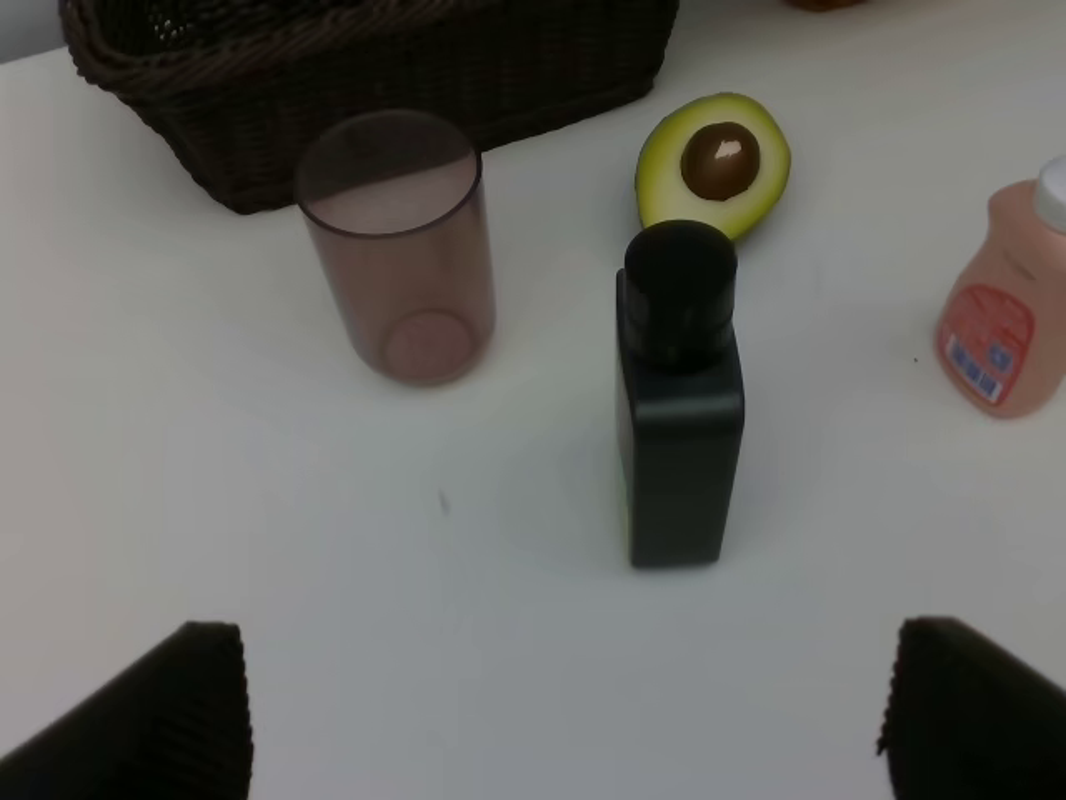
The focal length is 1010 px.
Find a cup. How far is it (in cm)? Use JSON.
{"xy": [397, 249], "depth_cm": 34.7}
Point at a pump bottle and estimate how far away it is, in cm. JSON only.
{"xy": [678, 402], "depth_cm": 29.4}
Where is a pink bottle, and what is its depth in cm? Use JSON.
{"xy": [1008, 307], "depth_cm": 37.7}
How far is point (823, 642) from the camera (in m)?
0.363
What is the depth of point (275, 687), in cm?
35.6
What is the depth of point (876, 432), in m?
0.417
